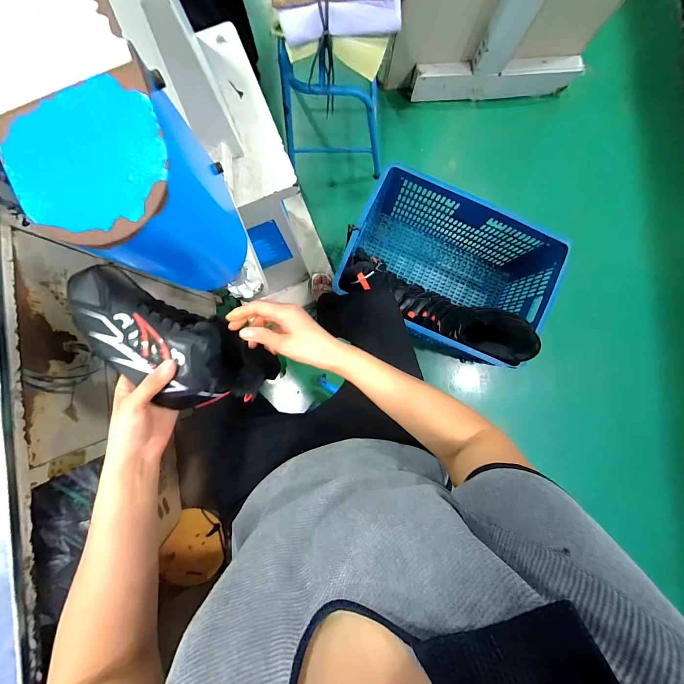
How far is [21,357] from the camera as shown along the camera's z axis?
1.312 feet

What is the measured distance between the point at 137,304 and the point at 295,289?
74.9cm

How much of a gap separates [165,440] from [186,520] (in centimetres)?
89.3

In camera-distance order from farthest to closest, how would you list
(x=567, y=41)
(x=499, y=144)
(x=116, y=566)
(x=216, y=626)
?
(x=499, y=144) → (x=567, y=41) → (x=116, y=566) → (x=216, y=626)

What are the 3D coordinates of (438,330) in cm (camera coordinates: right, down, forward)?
(32.1, -4.0, 101.9)

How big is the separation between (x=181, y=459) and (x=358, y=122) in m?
1.389

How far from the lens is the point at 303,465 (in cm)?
43.8

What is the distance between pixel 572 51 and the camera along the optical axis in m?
0.989

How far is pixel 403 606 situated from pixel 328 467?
22.9 cm

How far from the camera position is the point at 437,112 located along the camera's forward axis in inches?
46.16

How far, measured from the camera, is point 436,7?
2.931 ft

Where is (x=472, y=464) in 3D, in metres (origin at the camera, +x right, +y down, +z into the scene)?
(0.151, 0.141, 0.353)

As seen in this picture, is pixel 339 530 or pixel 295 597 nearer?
pixel 295 597

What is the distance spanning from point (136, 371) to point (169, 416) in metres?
0.073

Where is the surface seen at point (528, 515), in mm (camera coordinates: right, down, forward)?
(143, 134, 235)

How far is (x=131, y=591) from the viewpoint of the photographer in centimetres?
30.6

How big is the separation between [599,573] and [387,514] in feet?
0.443

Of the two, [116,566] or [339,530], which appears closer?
[339,530]

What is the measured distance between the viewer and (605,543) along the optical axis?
0.215 metres

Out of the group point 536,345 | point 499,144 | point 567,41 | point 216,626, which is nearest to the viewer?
point 216,626

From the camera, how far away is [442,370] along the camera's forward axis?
3.834 ft

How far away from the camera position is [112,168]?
0.199 meters
